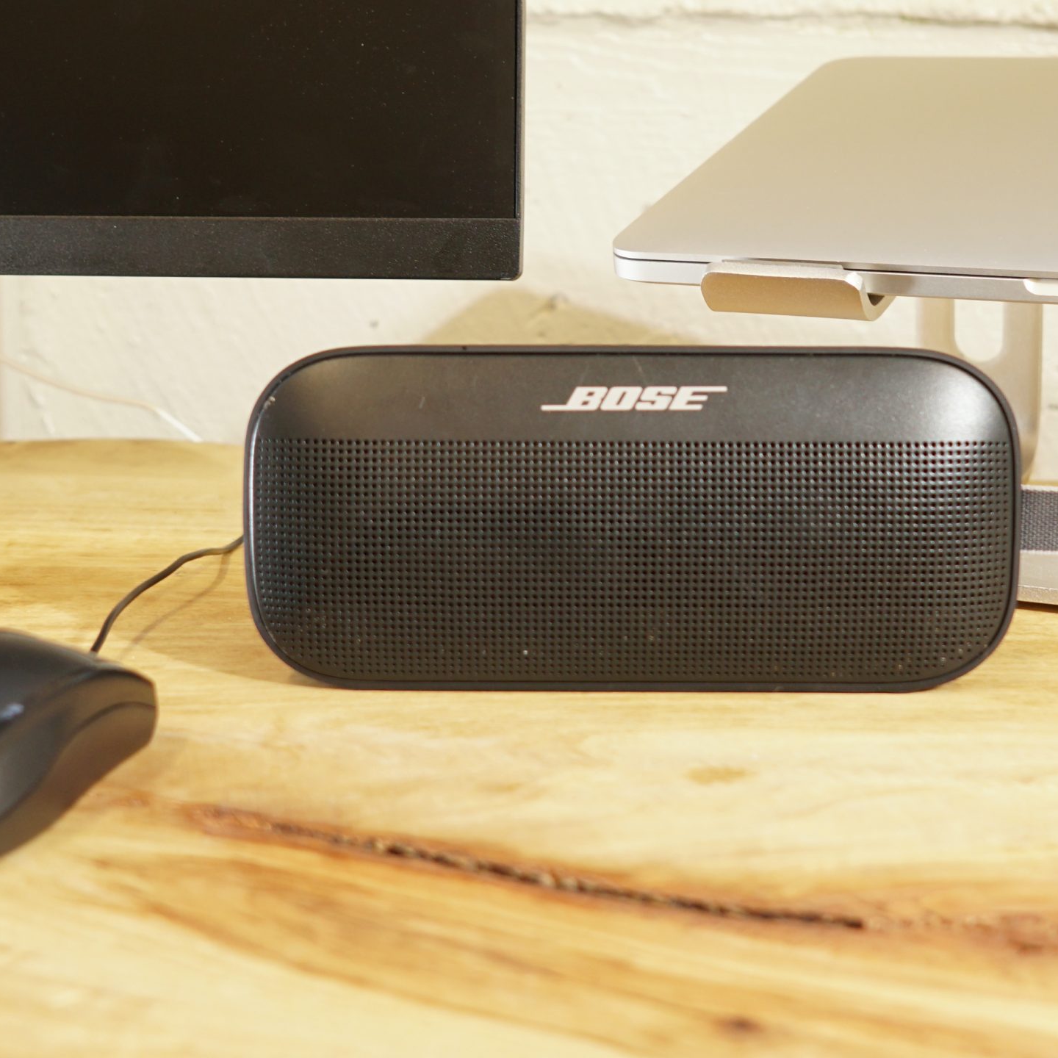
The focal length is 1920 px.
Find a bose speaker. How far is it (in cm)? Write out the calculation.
Location: (635, 518)
Edge pixels: (245, 518), (1012, 518)
Size in pixels = 1012 − 245 = 767 px
Physical size ≈ 19.0 cm
Depth = focal length × physical size ÷ size in pixels = 1920 × 19.0 ÷ 767 = 47.6 cm
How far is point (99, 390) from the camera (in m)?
0.825
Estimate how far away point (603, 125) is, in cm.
76.5
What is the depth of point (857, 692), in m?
0.483
